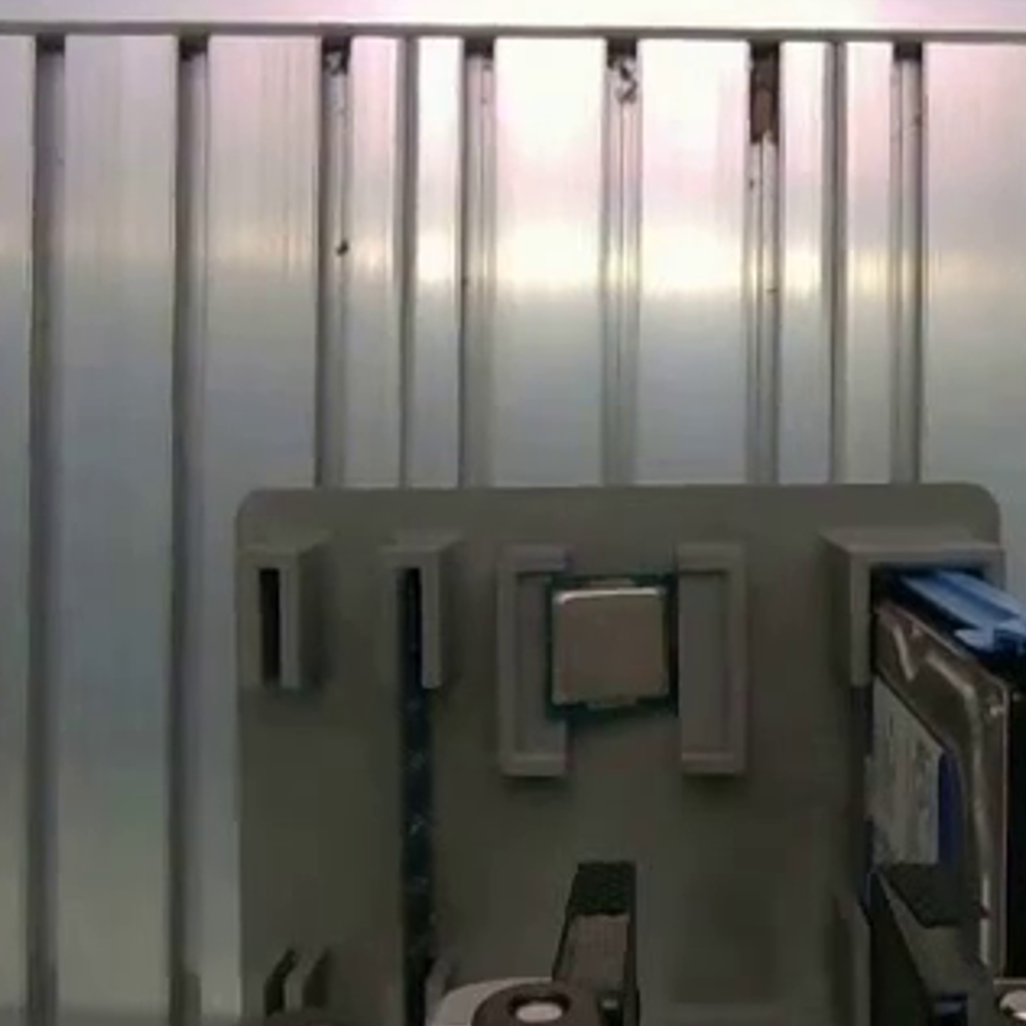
the chip width (real) ... 1.2 inches
3D dist the disk seen at (943, 764) to the chip seen at (608, 644) ... 4.7 inches
depth order the disk vs the chip - farther ... the chip
